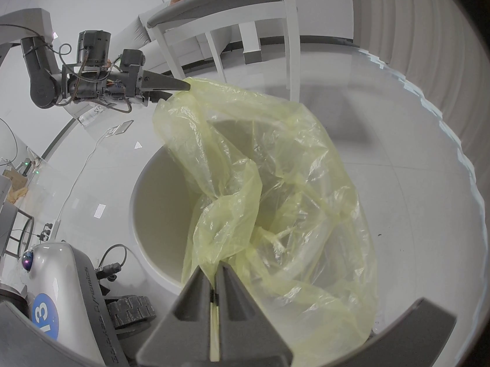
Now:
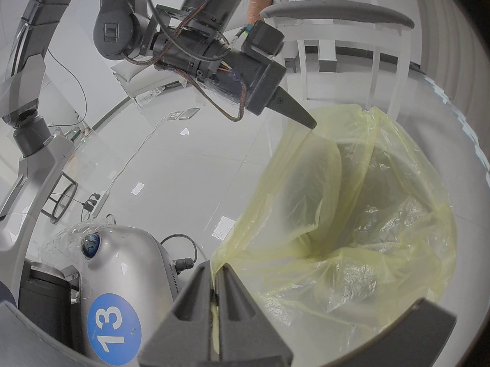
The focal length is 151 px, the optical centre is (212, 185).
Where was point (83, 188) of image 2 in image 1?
[40, 221]
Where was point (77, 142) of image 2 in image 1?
[30, 175]
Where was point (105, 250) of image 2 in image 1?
[37, 262]
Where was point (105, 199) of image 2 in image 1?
[58, 227]
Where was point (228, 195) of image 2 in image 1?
hidden
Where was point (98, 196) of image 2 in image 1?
[50, 225]
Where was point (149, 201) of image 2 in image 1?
[92, 219]
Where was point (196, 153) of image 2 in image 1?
[129, 164]
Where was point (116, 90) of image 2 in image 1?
[61, 113]
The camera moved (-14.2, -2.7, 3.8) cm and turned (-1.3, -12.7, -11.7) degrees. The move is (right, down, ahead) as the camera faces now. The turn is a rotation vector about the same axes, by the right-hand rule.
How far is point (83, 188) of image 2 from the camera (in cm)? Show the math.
Same point in image 1: (40, 221)
Lens distortion: too large to triangulate
Depth by eye ≈ 105.3 cm
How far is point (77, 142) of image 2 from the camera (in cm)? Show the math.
Same point in image 1: (30, 175)
Lens distortion: too large to triangulate
Depth by eye ≈ 289.9 cm
